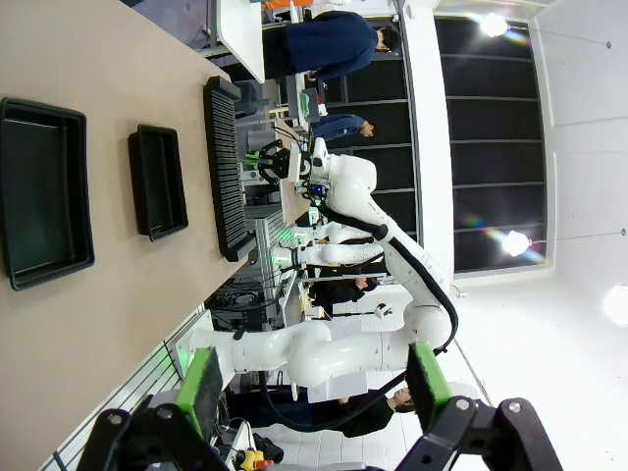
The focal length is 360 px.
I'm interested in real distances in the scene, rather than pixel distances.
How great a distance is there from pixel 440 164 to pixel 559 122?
2.06 meters

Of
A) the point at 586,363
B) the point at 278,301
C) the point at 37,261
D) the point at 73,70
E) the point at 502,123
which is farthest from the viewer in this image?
the point at 502,123

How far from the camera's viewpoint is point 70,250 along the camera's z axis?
14.37 inches

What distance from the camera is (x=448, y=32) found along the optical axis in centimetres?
457.6

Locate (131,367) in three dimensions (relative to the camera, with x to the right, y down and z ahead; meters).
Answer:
(-0.282, 0.197, 0.474)

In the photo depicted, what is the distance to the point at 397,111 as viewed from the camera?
504.1 centimetres

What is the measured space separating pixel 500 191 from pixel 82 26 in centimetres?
573.5

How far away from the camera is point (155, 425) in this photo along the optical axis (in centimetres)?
9.2

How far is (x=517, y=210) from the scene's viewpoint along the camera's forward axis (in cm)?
506.8

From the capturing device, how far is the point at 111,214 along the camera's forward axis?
462mm

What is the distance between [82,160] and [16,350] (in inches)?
9.29

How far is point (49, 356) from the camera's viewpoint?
0.31 metres

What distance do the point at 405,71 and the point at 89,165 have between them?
5.32m

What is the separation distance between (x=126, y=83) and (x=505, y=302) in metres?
5.12

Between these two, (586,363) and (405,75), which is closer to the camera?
(586,363)

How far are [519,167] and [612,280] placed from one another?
2348mm

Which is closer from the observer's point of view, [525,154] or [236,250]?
[236,250]

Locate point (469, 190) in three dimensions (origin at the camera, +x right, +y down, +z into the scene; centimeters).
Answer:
(239.9, -76.3, 510.6)

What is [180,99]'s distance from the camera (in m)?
0.68

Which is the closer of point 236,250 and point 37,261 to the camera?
point 37,261

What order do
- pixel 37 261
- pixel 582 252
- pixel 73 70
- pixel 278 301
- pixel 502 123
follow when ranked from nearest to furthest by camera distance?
pixel 37 261, pixel 73 70, pixel 278 301, pixel 582 252, pixel 502 123

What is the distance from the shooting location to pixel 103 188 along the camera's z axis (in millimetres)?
442

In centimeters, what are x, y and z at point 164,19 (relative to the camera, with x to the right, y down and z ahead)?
(-108.8, -160.3, 205.9)
